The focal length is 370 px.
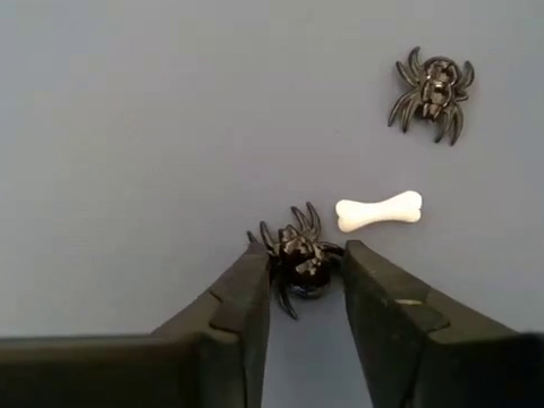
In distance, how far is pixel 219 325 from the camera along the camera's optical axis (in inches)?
2.39

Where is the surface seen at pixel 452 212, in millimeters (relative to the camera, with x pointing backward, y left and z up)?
(-112, -55, -3)

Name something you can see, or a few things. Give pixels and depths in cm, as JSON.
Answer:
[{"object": "white bone", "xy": [380, 210], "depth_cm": 11.1}]

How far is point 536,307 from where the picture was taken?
0.107 m

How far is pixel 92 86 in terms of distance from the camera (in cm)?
12.3

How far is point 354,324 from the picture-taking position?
93mm

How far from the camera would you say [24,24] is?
0.418ft

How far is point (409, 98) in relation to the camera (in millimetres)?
116

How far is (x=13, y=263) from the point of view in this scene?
113mm

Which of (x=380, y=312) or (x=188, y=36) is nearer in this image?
(x=380, y=312)

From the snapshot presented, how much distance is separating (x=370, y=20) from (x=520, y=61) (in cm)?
5.1

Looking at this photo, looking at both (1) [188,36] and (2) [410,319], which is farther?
(1) [188,36]

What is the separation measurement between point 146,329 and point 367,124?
0.305 feet

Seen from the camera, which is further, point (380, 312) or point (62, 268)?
point (62, 268)

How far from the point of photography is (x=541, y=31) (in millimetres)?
121

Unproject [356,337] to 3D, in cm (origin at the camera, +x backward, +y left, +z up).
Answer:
(-9.3, -2.1, -3.3)

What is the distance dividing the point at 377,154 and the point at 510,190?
1.64 inches

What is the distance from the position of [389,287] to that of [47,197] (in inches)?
4.18
